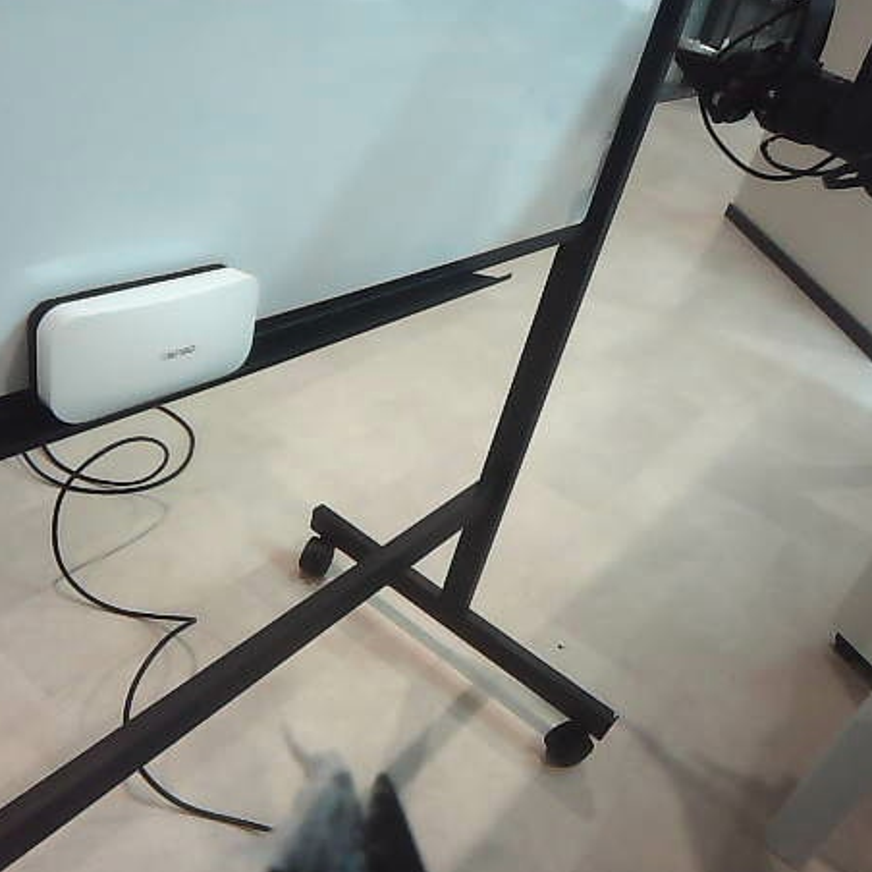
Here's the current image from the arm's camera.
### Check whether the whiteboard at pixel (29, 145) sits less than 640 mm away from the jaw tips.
Yes

